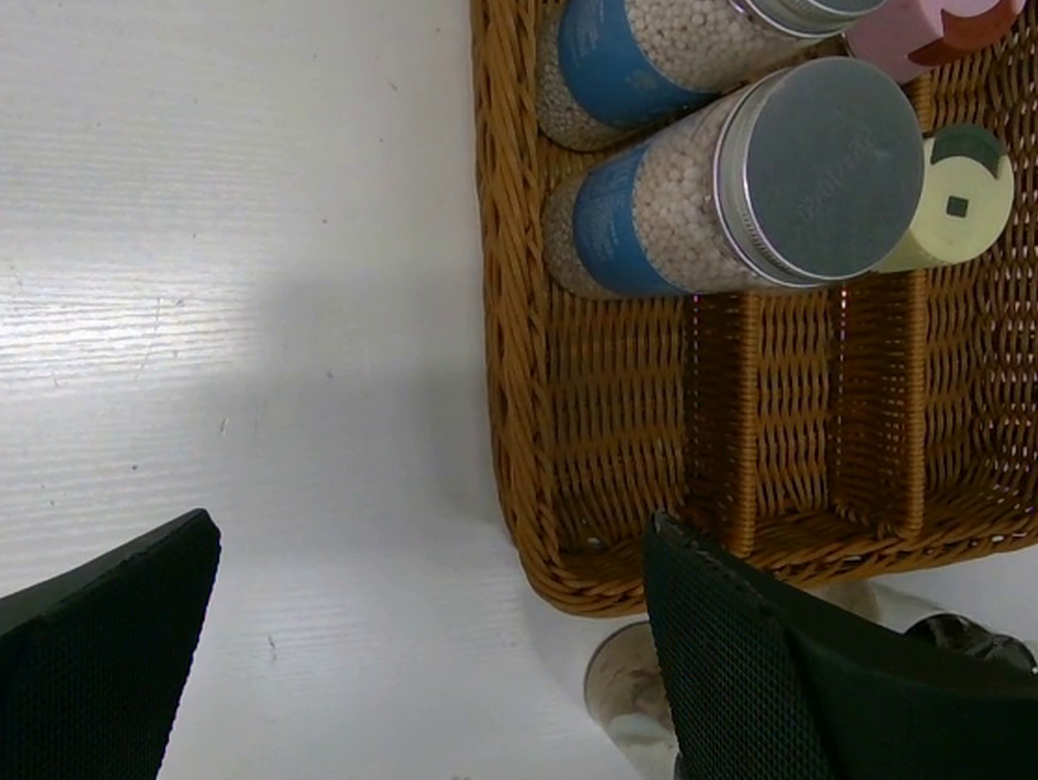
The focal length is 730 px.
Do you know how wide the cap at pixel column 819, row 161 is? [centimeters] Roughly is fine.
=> 6 cm
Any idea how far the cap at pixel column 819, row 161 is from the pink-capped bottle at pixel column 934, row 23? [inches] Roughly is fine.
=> 4 in
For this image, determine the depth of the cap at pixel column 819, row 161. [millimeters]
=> 189 mm
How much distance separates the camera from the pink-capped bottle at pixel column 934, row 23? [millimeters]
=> 241 mm
